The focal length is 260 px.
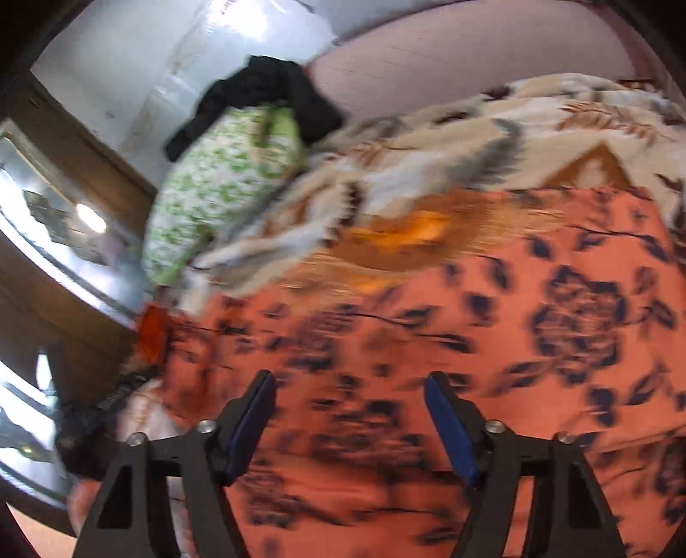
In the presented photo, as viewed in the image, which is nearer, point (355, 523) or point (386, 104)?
point (355, 523)

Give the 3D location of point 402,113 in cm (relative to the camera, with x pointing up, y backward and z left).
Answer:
(31.7, -35.2, -9.2)

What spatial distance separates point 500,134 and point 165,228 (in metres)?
0.638

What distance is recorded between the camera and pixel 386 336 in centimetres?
17.4

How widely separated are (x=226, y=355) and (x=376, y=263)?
0.179 metres

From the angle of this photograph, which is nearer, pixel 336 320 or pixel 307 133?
pixel 336 320

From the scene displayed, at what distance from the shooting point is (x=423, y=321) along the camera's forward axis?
0.164m

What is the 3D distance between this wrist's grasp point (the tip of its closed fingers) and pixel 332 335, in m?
0.069

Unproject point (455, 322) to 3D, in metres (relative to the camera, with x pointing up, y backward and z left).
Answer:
(-0.013, -0.153, -0.067)

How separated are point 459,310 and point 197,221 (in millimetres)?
523

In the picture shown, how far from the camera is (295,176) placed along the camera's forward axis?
1.504ft

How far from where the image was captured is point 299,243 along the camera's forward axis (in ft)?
1.080

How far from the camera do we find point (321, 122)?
1.307 ft

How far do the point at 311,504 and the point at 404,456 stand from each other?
0.073 meters

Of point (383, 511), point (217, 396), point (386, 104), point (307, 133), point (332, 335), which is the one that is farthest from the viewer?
point (307, 133)

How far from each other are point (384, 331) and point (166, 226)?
0.548 metres

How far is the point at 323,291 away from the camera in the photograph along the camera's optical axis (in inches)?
8.98

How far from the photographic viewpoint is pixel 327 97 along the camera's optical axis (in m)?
0.374

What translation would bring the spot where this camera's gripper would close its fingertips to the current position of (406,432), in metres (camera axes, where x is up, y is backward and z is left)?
(-0.038, -0.006, -0.032)

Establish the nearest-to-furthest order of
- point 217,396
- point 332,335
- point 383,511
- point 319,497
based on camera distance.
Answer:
point 383,511, point 319,497, point 332,335, point 217,396

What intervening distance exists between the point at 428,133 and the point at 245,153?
292 mm

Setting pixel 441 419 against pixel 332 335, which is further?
pixel 332 335

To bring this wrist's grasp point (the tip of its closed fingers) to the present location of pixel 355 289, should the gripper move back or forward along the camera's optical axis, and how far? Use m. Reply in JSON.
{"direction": "forward", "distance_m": 0.087}

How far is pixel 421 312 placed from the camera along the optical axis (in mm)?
167

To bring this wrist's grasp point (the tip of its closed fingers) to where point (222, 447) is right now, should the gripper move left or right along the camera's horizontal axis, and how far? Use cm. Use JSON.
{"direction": "left", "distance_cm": 4.0}

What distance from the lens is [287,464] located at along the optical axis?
160 millimetres

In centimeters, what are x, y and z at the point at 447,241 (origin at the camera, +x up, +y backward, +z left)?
(4.9, -19.6, -8.0)
